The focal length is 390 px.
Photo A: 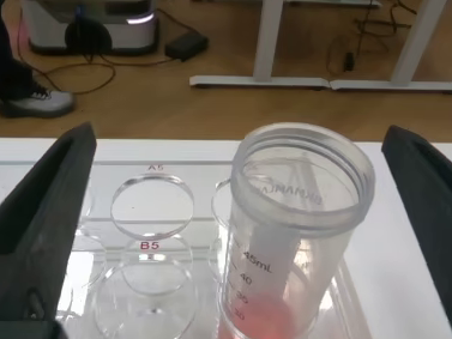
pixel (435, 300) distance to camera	0.19 metres.
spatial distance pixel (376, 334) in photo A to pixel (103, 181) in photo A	0.16 metres.
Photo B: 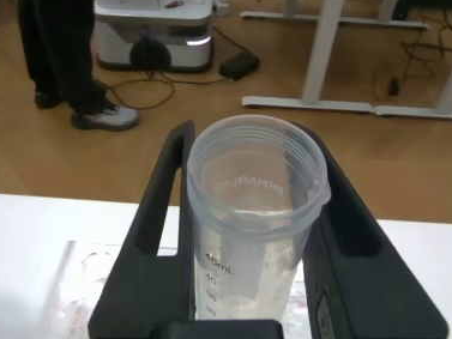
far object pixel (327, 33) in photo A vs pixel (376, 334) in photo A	Pixel (327, 33) in photo A.
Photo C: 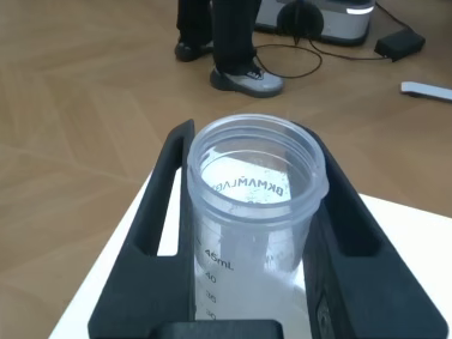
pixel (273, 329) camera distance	0.07 metres.
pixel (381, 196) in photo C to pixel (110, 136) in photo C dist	0.88 metres.
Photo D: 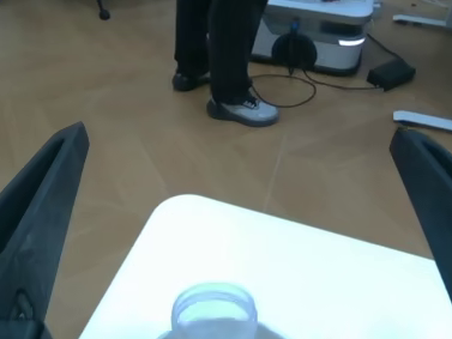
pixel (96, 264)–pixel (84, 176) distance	0.35 metres.
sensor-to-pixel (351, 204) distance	1.24 metres.
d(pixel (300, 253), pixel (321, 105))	1.40 metres.
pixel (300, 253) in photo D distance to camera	0.28 metres.
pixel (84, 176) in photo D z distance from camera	1.28 metres.
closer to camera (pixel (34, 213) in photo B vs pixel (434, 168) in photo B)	Pixel (34, 213) in photo B.
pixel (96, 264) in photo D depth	1.06 metres.
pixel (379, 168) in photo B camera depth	1.51 metres.
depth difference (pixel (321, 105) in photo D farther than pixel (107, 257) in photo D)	0.53 metres.
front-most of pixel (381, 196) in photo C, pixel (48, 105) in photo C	Pixel (381, 196) in photo C.
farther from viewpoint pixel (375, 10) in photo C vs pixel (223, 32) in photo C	Pixel (375, 10) in photo C.
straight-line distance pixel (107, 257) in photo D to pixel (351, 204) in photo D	0.76 metres.
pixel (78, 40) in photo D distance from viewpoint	1.94 metres.
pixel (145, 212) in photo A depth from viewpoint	0.21 metres.
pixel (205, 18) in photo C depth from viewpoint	1.47 metres.
